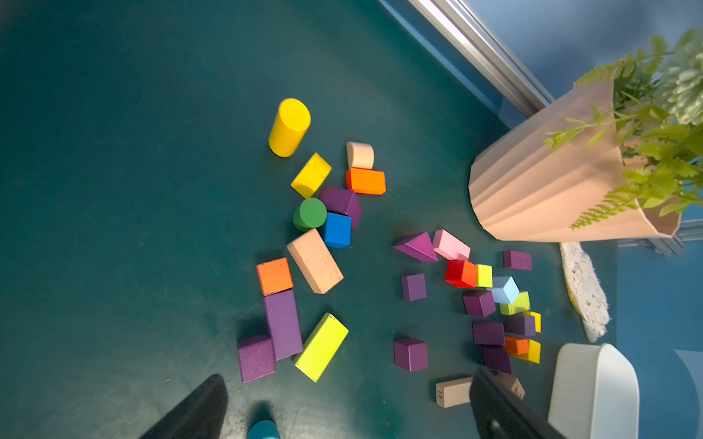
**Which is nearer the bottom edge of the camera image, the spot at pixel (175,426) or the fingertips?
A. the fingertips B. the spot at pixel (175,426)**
B. the spot at pixel (175,426)

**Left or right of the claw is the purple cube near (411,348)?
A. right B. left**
A. right

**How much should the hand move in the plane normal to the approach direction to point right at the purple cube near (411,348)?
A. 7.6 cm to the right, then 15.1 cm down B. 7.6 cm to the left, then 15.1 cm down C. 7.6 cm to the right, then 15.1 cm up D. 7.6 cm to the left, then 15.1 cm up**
A. 7.6 cm to the right, then 15.1 cm down

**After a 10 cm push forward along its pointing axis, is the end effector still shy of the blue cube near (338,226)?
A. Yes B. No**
A. Yes

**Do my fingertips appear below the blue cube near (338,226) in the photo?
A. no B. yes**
B. yes

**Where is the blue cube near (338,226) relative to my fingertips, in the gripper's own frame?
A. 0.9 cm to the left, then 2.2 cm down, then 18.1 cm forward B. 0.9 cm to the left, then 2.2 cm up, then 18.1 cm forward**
A. 0.9 cm to the left, then 2.2 cm down, then 18.1 cm forward

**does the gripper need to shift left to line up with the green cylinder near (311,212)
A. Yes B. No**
A. Yes

